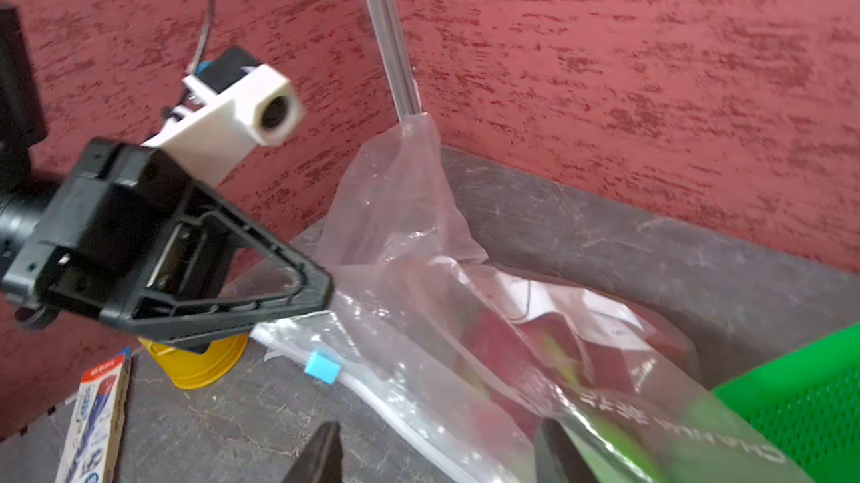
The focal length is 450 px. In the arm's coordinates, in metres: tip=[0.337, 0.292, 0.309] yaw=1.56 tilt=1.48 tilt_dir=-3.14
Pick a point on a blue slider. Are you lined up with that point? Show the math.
Blue slider: at (322, 365)
Where the gripper would land if lowered vertically: below the image
Gap right in the image ≈ -0.069 m
Gap up in the image ≈ 0.080 m
Image right, in the arm's axes = (cos(yaw), sin(yaw)) = (cos(1.56), sin(1.56)) = (0.011, 1.000)
Image up, in the arm's axes = (-sin(yaw), cos(yaw)) = (-1.000, 0.011)
Move = gap right · image right + gap up · image up = -0.069 · (0.011, 1.000) + 0.080 · (-1.000, 0.011) = (-0.081, -0.068) m
Goal = tip + move = (0.337, 0.292) + (-0.081, -0.068) = (0.256, 0.224) m
Length of the move = √((-0.081)² + (-0.068)²) = 0.106 m
Lined up (within 0.02 m)? 0.106 ≥ 0.02, so no
